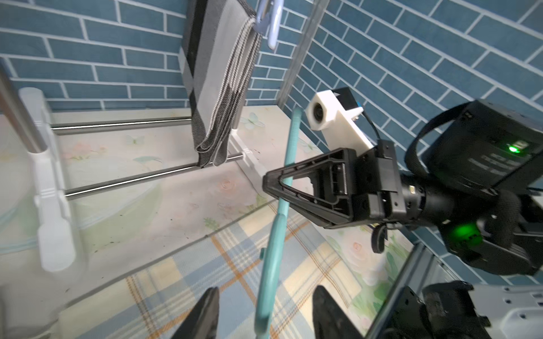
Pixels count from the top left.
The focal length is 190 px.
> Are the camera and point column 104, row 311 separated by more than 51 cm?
No.
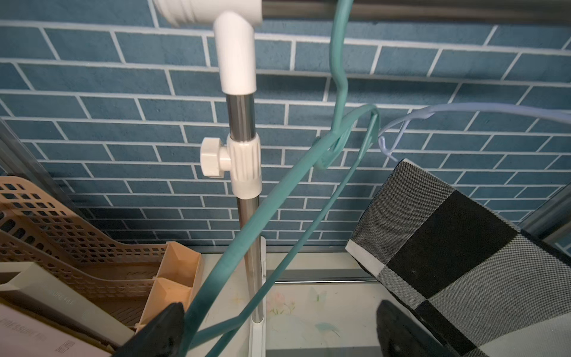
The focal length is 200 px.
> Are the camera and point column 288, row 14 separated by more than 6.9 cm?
Yes.
